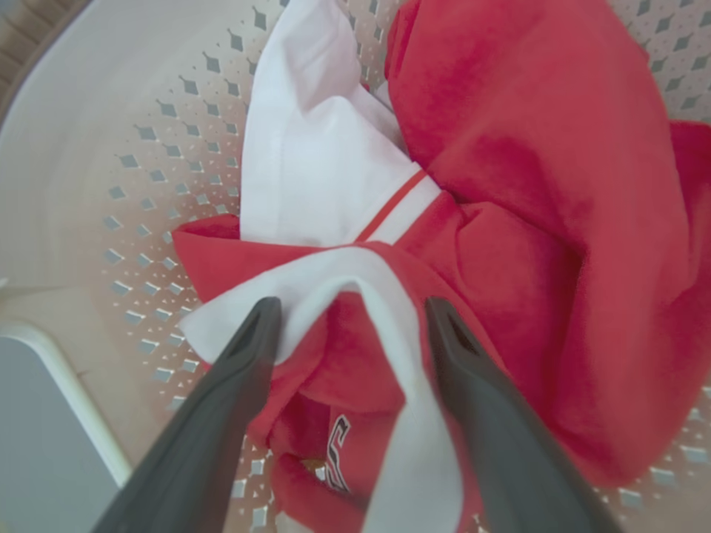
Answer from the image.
What's nearer the camera in this picture, the surface at (87, 112) or the surface at (138, 335)? The surface at (87, 112) is nearer the lens.
Which one is more distant from the lens: the perforated basket wall located at (72, 148) or the surface at (662, 69)? The surface at (662, 69) is the farther one.
Give me the range from the camera to the surface at (87, 323). (in inches) I'd say 5.2 inches.
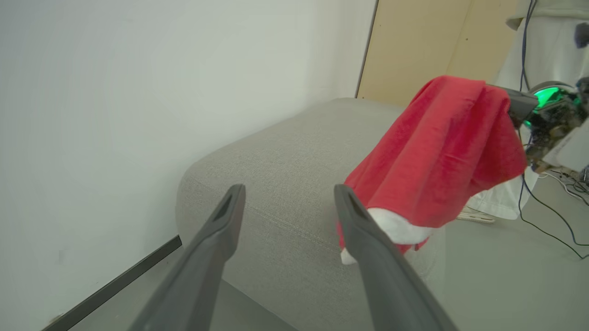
What's nearer the camera in this picture, the wooden panel located at (423, 42) or the hanging garment located at (441, 152)? The hanging garment is nearer the lens.
Which one is more distant from the lens: the surface at (526, 309) or the seat located at (285, 156)? The surface at (526, 309) is the farther one.
Give me the range from the camera to the surface at (339, 292). (in inches) I'd say 13.1 inches.
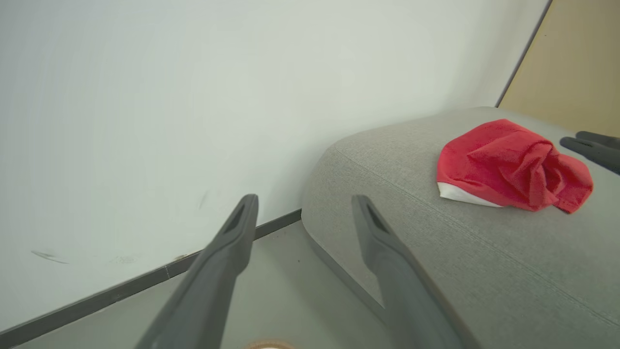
What's nearer the camera in this picture, the garment located at (509, 165) or the surface at (241, 108)? The garment located at (509, 165) is nearer the lens.
Which one is more distant from the lens: the surface at (271, 164) or the surface at (490, 33)? The surface at (490, 33) is the farther one.
Give me the range from the camera to the surface at (428, 18). (in inches) I'd say 24.7 inches.
